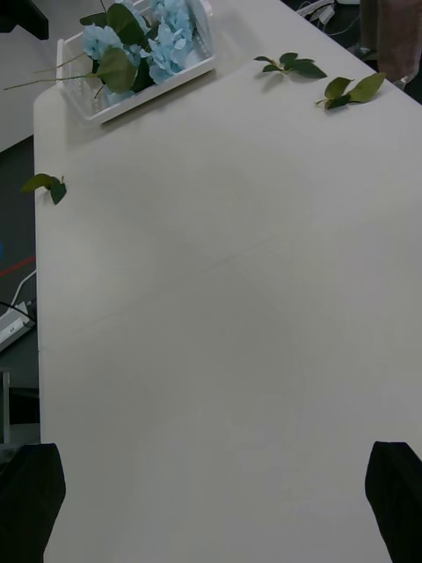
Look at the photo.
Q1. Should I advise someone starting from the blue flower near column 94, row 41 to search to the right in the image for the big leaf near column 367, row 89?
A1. Yes

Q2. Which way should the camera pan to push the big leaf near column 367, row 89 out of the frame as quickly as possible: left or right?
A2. Left

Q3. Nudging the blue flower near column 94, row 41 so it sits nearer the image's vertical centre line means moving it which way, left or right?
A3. Right

